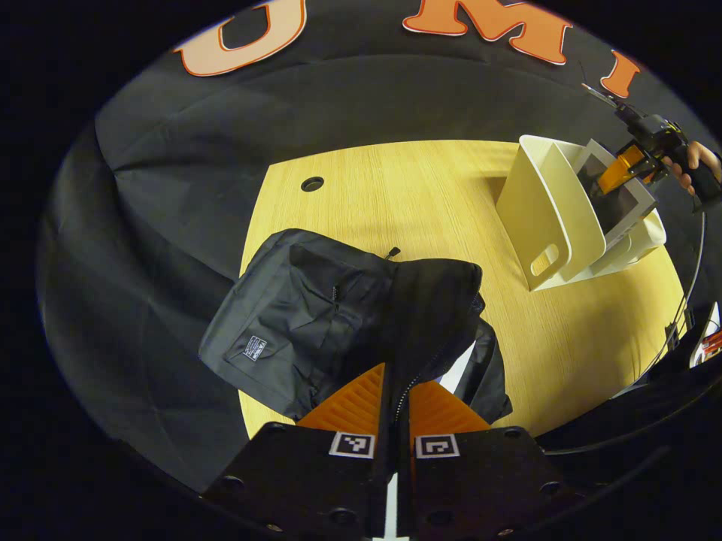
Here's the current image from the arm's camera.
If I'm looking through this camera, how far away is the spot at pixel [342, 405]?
~9.5 centimeters
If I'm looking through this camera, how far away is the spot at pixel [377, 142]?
~56.1 centimeters
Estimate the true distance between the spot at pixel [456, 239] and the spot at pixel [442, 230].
~3.3 centimeters
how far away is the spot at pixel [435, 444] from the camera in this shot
~5.8 centimeters
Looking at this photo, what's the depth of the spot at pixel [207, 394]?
~52.3 centimeters
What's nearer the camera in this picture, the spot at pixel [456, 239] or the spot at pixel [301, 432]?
The spot at pixel [301, 432]
